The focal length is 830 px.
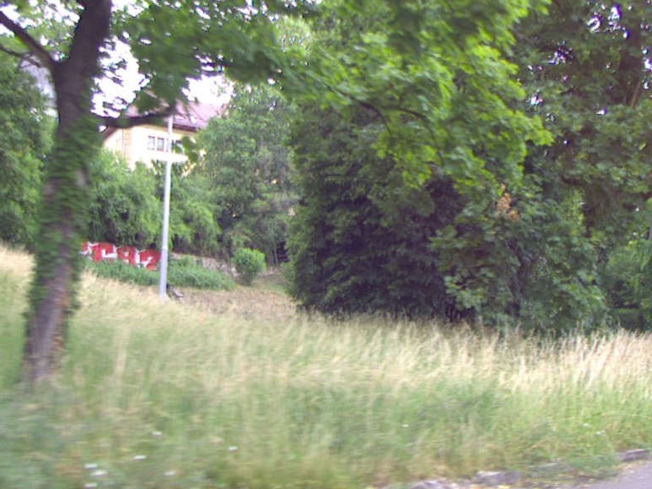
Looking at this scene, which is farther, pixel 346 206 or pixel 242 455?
pixel 346 206

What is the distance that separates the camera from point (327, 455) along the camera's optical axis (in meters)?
7.29

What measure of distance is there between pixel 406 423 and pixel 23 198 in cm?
3960

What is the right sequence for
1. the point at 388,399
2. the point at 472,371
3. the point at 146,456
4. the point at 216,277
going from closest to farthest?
the point at 146,456 < the point at 388,399 < the point at 472,371 < the point at 216,277

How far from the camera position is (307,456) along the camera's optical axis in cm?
708

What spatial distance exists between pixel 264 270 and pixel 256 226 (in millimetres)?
4038

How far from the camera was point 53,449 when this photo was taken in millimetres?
6405

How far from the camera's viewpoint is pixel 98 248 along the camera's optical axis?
192 ft

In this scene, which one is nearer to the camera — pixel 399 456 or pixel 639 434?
pixel 399 456

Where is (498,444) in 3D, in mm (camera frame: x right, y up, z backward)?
(1858, -2096, -9163)

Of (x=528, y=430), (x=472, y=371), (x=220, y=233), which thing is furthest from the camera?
(x=220, y=233)

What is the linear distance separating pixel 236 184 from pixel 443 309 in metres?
42.9

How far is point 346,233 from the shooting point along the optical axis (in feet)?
95.7

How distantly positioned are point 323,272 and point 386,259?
2.83m

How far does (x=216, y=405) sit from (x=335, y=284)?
21.5 meters

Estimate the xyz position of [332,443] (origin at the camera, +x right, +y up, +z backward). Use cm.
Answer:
(6, -186, -803)

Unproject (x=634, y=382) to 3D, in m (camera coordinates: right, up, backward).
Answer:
(4.36, -1.91, -12.29)

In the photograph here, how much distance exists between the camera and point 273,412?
25.7 feet

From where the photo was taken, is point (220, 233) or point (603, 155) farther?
point (220, 233)

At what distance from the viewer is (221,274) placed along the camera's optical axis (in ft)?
202

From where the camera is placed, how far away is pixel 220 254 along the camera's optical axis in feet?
219

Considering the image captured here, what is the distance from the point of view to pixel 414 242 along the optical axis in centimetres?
2782

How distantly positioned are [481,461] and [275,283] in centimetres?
5686
